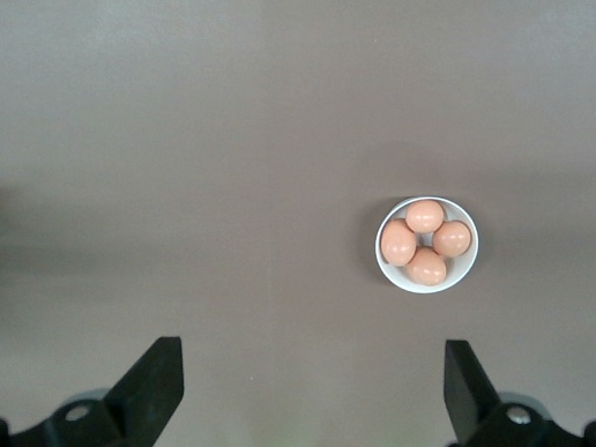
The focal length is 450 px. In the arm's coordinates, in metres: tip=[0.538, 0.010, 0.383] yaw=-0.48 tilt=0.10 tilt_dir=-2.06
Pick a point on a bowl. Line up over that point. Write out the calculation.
Bowl: pixel (427, 245)
Going straight down, the gripper lands at: (334, 166)
Offset right in the picture ≈ 0.111 m
Offset up in the picture ≈ -0.093 m
Picture right, in the arm's axes = (cos(yaw), sin(yaw)) = (cos(-0.48), sin(-0.48)) = (0.887, -0.462)
Picture up, in the arm's axes = (-sin(yaw), cos(yaw)) = (0.462, 0.887)
Move = offset right * picture right + offset up * picture up = 0.111 * (0.887, -0.462) + (-0.093) * (0.462, 0.887) = (0.055, -0.134) m
Goal = tip + move = (0.538, 0.010) + (0.055, -0.134) = (0.593, -0.124) m
Distance to move = sqrt(0.055^2 + (-0.134)^2) = 0.145 m
Already lined up (within 0.02 m)? 0.145 >= 0.02, so no
